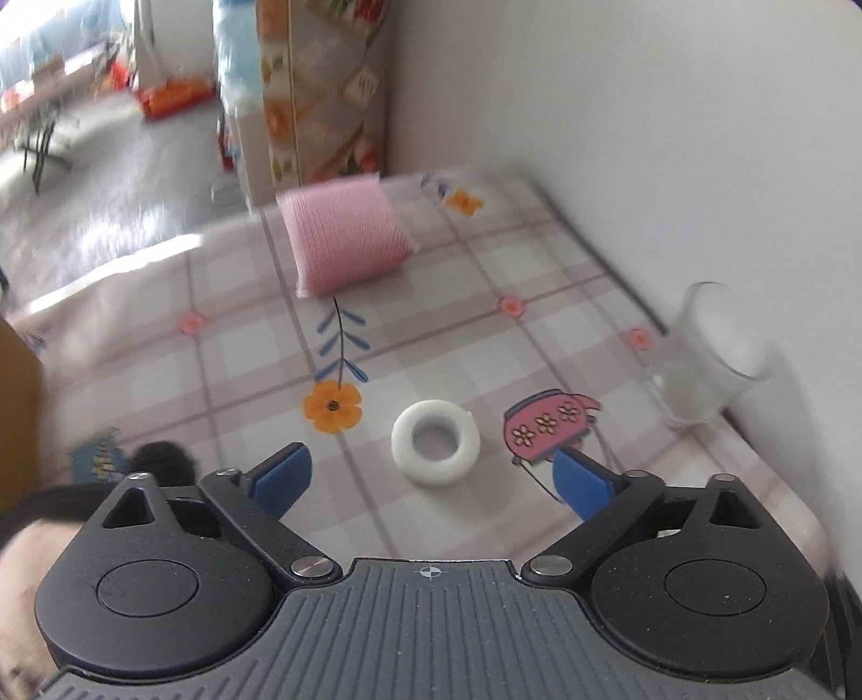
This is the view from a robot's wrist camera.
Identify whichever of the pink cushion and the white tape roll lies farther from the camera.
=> pink cushion
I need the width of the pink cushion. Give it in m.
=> 0.078
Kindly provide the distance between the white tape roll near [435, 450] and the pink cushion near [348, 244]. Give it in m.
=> 0.146
